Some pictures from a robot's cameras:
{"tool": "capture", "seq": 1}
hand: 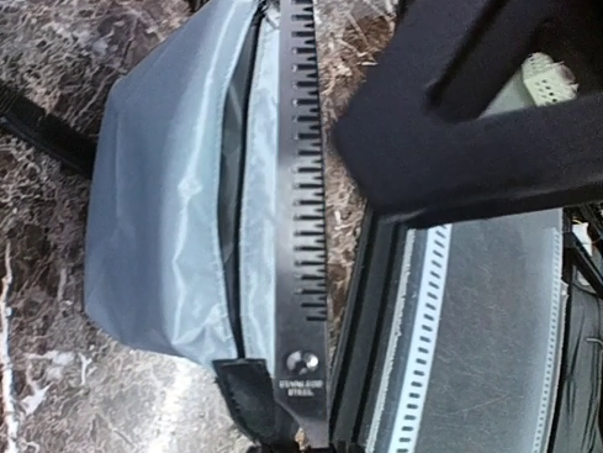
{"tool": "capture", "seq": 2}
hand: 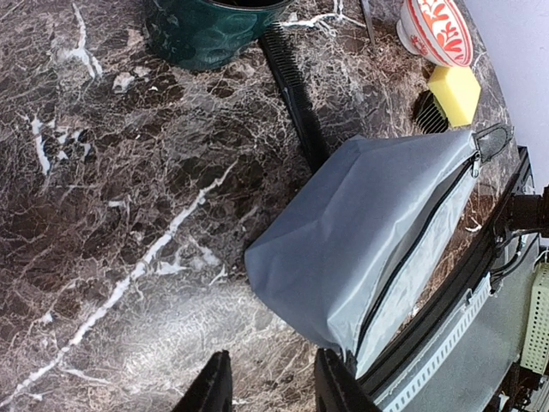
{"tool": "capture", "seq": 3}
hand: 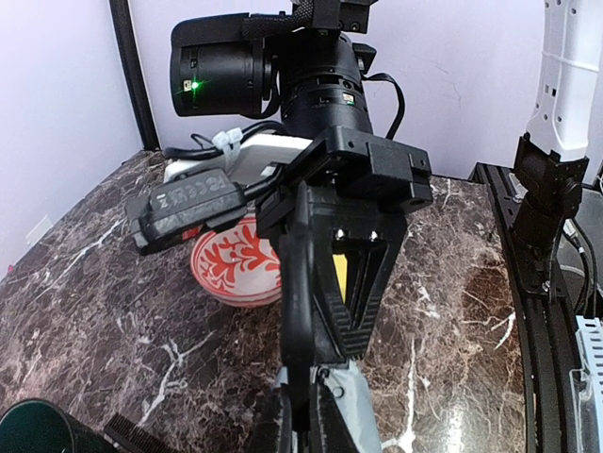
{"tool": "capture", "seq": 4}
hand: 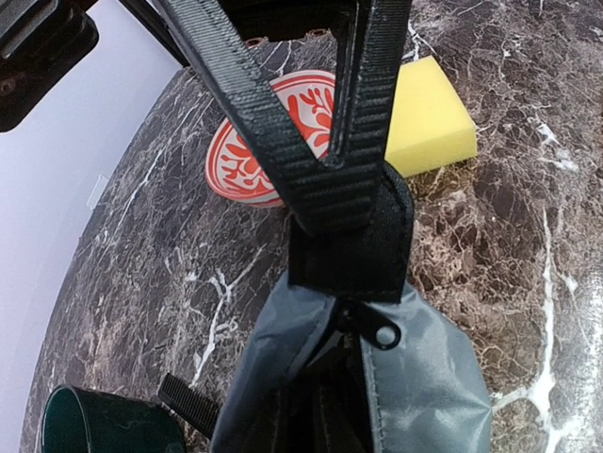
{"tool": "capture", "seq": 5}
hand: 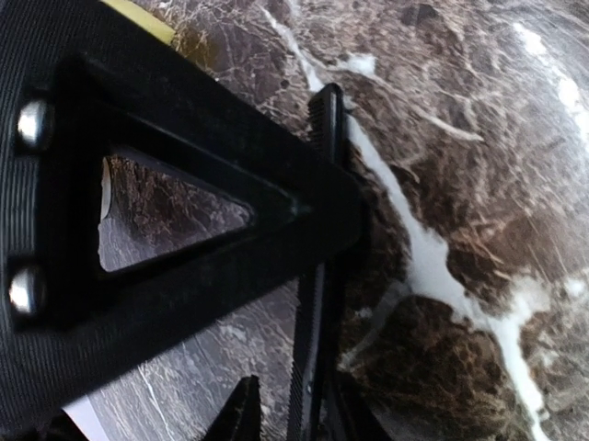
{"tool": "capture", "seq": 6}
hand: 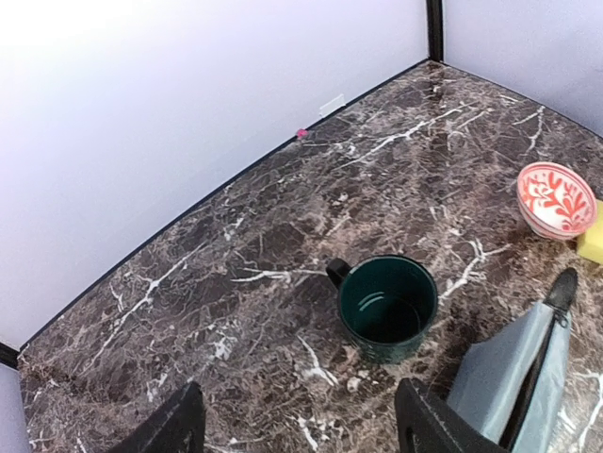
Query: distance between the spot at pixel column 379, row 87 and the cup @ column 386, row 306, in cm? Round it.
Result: 51 centimeters.
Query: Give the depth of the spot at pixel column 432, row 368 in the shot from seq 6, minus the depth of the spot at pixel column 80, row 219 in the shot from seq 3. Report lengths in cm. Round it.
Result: -19 centimeters.
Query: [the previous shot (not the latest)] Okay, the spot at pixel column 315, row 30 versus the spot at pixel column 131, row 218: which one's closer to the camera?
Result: The spot at pixel column 315, row 30.
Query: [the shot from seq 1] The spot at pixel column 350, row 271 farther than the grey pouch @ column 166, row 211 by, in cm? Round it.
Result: 18 centimeters.
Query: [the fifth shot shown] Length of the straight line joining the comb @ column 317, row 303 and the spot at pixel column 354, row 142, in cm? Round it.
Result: 5 centimeters.
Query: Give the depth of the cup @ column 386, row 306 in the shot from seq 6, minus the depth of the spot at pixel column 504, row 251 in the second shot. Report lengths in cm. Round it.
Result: -7 centimeters.
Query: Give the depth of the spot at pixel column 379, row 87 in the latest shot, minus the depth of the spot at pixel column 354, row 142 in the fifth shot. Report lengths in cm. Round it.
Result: 57 centimeters.
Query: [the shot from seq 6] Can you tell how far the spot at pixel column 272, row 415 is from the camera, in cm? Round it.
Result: 30 centimeters.
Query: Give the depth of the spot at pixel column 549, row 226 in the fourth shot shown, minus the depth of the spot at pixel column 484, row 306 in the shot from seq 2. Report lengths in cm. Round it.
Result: -23 centimeters.
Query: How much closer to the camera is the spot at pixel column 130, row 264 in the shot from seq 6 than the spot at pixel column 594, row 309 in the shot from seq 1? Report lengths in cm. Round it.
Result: 32 centimeters.
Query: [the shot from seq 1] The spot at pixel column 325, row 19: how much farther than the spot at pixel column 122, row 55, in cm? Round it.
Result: 12 centimeters.
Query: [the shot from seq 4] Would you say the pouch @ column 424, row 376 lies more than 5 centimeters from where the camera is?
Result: Yep.
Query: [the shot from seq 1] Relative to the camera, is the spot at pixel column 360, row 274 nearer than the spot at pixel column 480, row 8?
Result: Nope.
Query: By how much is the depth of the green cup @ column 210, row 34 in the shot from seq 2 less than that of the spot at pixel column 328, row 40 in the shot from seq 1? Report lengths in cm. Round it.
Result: 23 centimeters.
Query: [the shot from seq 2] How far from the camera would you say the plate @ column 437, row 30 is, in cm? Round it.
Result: 28 centimeters.
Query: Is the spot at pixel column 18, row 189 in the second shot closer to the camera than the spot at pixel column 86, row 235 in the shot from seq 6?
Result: Yep.
